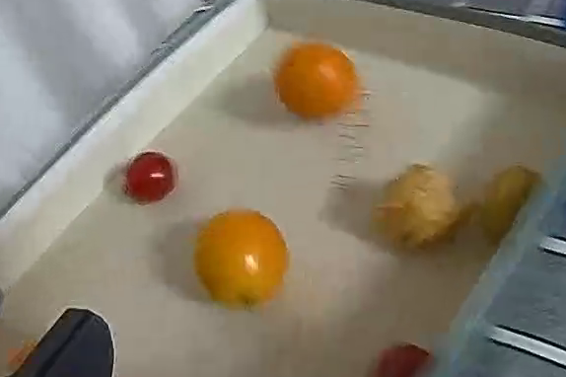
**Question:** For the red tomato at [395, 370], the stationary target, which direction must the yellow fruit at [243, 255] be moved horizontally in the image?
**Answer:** Right.

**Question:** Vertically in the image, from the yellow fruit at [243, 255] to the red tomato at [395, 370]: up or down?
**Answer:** Down.

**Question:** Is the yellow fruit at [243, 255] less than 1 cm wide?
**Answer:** No.

